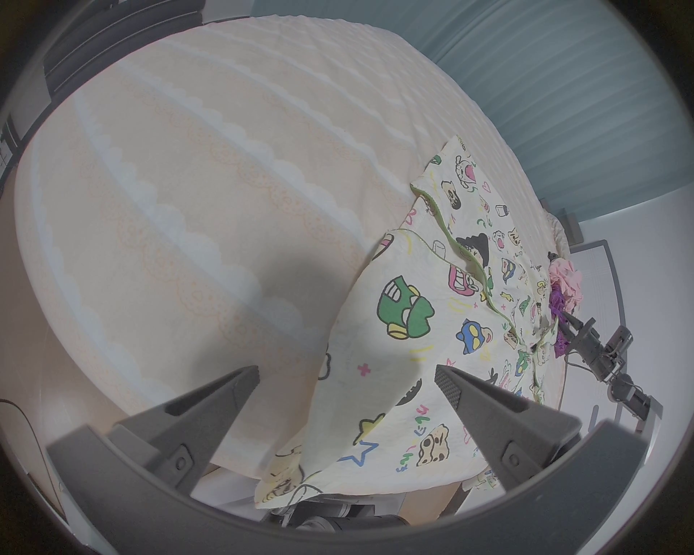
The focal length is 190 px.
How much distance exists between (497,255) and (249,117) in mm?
339

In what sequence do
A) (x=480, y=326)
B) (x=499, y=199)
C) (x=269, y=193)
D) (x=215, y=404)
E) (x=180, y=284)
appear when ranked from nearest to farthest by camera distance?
(x=215, y=404) → (x=180, y=284) → (x=269, y=193) → (x=480, y=326) → (x=499, y=199)

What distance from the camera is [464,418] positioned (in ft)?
0.205

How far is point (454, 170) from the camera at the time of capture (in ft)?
0.692

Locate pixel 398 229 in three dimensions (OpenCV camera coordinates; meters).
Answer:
(0.042, -0.038, 0.147)

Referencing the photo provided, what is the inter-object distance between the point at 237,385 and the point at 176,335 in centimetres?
4.5

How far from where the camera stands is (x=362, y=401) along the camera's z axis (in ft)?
0.318

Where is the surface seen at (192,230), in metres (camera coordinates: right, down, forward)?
(-0.088, -0.026, 0.086)

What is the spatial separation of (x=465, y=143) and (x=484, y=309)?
0.361 metres

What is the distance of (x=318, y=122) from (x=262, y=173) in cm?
8.5

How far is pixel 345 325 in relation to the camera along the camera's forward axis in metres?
0.112

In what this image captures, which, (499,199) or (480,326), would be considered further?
(499,199)

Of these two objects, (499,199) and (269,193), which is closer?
(269,193)

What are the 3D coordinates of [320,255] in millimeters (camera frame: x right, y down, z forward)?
(-17, -14, 118)

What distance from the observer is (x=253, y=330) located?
93 mm

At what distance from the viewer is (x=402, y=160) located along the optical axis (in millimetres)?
179

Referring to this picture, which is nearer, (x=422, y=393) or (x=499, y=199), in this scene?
(x=422, y=393)

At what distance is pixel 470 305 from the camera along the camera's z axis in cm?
17.3

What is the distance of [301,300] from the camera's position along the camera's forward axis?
10.8 centimetres

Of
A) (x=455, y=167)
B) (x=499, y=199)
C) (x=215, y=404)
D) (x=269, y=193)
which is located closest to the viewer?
(x=215, y=404)

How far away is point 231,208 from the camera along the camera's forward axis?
98 mm

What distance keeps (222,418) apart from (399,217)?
17.6 centimetres

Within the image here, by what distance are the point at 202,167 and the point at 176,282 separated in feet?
0.250
